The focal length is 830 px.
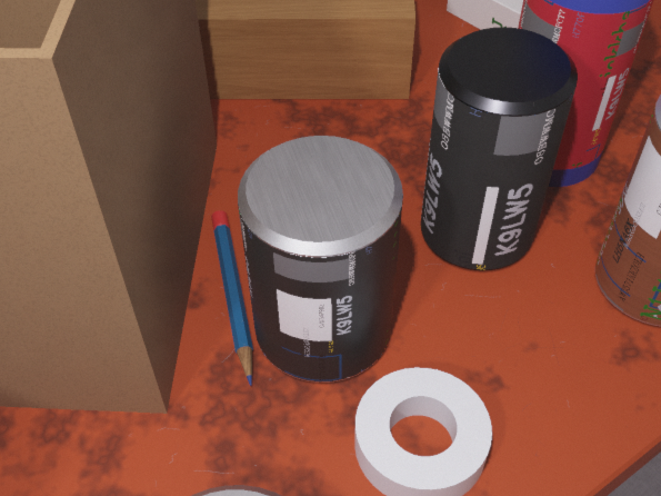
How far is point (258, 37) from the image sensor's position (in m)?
0.539

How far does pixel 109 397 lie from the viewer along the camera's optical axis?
16.09 inches

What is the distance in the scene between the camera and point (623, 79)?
0.471 m

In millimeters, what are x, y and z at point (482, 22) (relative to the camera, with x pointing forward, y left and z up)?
(620, -112, 166)

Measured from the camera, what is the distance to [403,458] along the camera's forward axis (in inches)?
15.03

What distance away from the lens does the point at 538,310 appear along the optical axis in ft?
1.507

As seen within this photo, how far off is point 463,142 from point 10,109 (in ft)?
0.723

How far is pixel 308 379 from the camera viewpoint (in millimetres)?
425

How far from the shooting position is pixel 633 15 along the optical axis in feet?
1.415

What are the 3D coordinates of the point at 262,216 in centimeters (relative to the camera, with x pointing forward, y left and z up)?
(35.7, 2.9, 1.4)

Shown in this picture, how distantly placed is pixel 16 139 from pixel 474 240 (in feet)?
0.846

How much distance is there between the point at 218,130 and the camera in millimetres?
557

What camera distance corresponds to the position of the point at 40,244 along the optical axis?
31.9cm

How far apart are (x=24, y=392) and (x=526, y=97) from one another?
0.926 feet

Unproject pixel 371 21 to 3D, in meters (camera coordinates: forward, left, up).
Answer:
(0.529, -0.026, 0.143)
